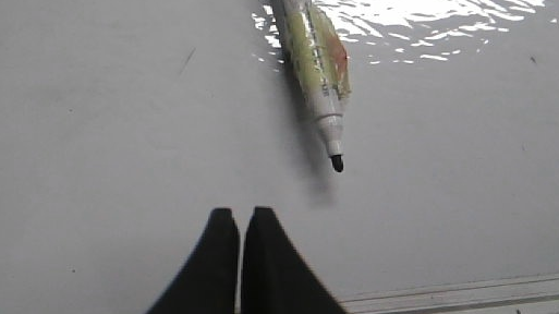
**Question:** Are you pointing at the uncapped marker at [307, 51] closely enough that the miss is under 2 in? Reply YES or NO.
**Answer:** YES

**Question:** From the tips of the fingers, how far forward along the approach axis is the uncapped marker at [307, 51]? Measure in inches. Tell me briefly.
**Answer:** 5.9 in or so.

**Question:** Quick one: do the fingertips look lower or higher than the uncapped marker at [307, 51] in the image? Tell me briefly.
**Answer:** In the image, the fingertips appear lower than the uncapped marker at [307, 51].

